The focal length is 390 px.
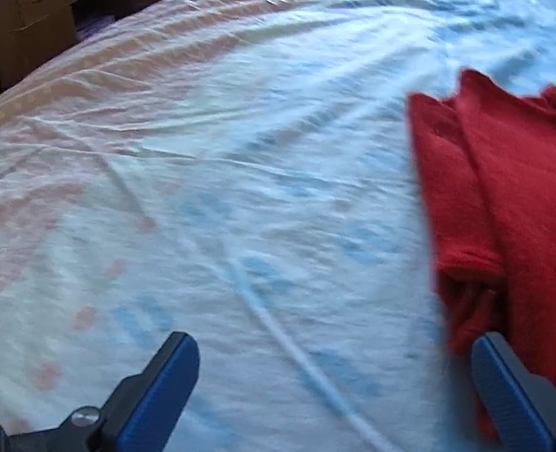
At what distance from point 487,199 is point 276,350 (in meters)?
0.11

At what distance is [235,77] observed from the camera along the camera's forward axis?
13.00 inches

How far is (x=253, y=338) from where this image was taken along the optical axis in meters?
0.14

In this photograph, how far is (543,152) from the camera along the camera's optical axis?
196mm

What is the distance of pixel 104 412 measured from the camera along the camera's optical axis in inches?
2.96

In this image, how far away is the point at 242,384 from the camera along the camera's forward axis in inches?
5.15

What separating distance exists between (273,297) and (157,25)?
0.47 metres

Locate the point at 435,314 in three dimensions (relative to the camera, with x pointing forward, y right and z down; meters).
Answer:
(0.142, 0.062, 0.035)

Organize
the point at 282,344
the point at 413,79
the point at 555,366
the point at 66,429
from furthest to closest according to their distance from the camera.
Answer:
the point at 413,79 → the point at 282,344 → the point at 555,366 → the point at 66,429

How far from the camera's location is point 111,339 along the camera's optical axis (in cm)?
14.7

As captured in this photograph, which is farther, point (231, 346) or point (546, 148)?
point (546, 148)

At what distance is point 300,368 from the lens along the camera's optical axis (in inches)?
5.26

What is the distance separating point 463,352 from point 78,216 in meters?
0.21

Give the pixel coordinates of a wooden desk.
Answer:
(52,9)

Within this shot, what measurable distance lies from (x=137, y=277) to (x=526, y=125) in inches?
10.10

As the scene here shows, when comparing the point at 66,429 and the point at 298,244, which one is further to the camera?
the point at 298,244

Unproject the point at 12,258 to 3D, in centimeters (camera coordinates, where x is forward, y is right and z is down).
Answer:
(18.4, -15.4, 1.8)

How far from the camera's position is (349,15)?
47.1cm
